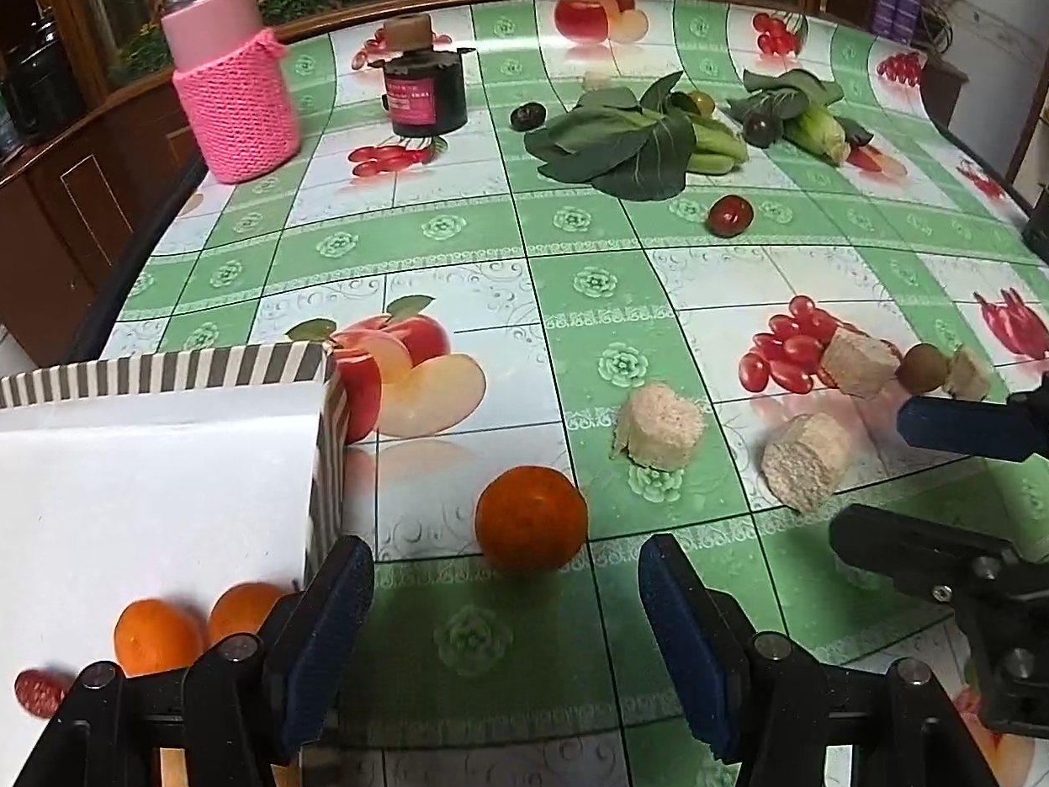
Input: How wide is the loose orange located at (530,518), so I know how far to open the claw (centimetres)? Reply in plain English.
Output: The loose orange located at (530,518) is approximately 3.2 cm in width.
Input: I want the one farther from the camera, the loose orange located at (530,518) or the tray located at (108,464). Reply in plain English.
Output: Of the loose orange located at (530,518) and the tray located at (108,464), the one farther from the camera is the tray.
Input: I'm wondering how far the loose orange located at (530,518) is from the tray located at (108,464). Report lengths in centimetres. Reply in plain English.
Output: The Euclidean distance from the tray located at (108,464) to the loose orange located at (530,518) measures 17.8 cm.
